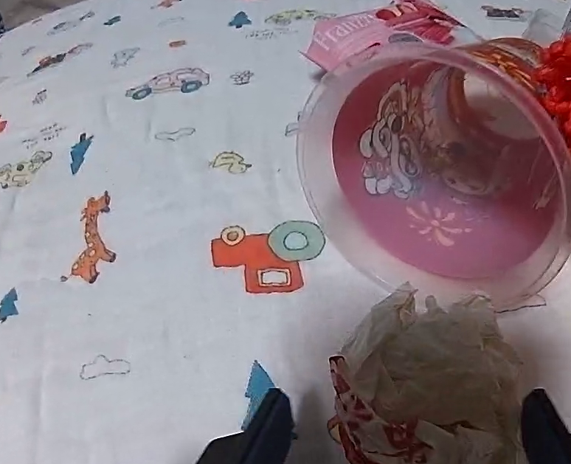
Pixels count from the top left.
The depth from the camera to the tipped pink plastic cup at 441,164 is 7.6 in.
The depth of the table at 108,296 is 6.9 in.
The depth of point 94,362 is 6.2 in.
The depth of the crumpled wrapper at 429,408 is 3.6 in.
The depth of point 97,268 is 7.3 in.
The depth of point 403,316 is 4.2 in.
